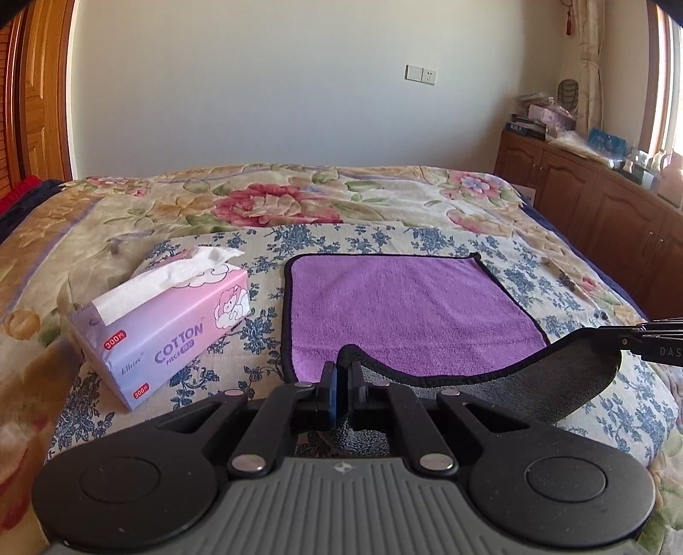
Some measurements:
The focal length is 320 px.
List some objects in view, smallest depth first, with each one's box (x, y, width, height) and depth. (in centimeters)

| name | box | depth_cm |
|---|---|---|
| pink tissue pack | [68, 247, 182, 163] | 19.2 |
| blue floral cloth | [50, 224, 628, 240] | 49.0 |
| wooden door | [534, 152, 63, 92] | 118.9 |
| white wall switch | [405, 65, 18, 17] | 134.6 |
| white wall switch | [421, 68, 16, 17] | 136.5 |
| wooden door | [494, 131, 49, 57] | 149.8 |

